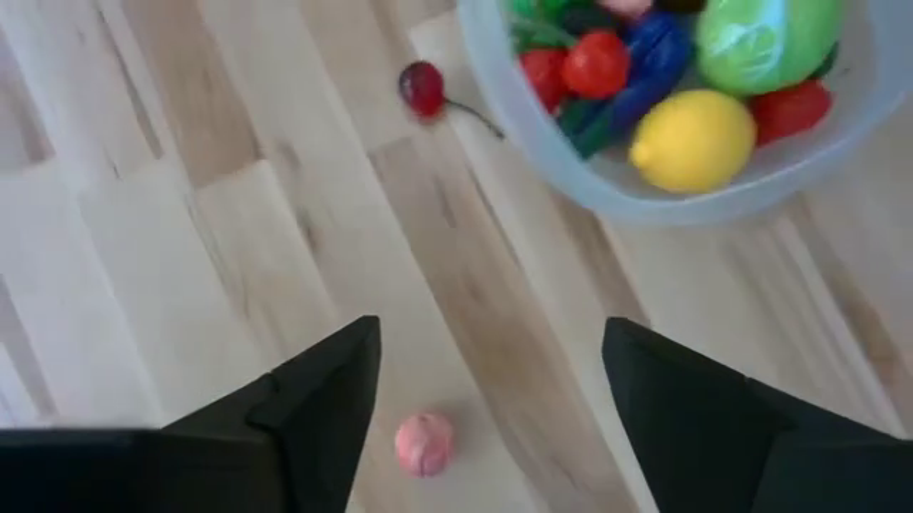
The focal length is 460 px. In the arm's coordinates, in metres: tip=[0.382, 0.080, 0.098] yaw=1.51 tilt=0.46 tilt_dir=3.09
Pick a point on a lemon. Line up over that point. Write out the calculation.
Lemon: at (691, 140)
Where the gripper would land: (483, 326)
Error right in the image ≈ 0.081 m
Error up in the image ≈ 0.074 m
Image right, in the arm's axes = (cos(yaw), sin(yaw)) = (cos(1.51), sin(1.51)) = (0.061, 0.998)
Image up, in the arm's axes = (-sin(yaw), cos(yaw)) = (-0.998, 0.061)
Move = error right × image right + error up × image up = 0.081 × (0.061, 0.998) + 0.074 × (-0.998, 0.061) = (-0.069, 0.085) m
New position = tip + move = (0.382, 0.080) + (-0.069, 0.085) = (0.313, 0.165) m
Length of the move = √((-0.069)² + 0.085²) = 0.109 m
Lined up already (within 0.02 m)? 0.109 ≥ 0.02, so no
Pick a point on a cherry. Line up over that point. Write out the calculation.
Cherry: at (422, 87)
Where the gripper would land: (483, 326)
Error right in the image ≈ -0.028 m
Error up in the image ≈ 0.109 m
Image right, in the arm's axes = (cos(yaw), sin(yaw)) = (cos(1.51), sin(1.51)) = (0.061, 0.998)
Image up, in the arm's axes = (-sin(yaw), cos(yaw)) = (-0.998, 0.061)
Move = error right × image right + error up × image up = -0.028 × (0.061, 0.998) + 0.109 × (-0.998, 0.061) = (-0.110, -0.021) m
New position = tip + move = (0.382, 0.080) + (-0.110, -0.021) = (0.272, 0.059) m
Length of the move = √((-0.110)² + (-0.021)²) = 0.112 m
Lined up already (within 0.02 m)? 0.112 ≥ 0.02, so no
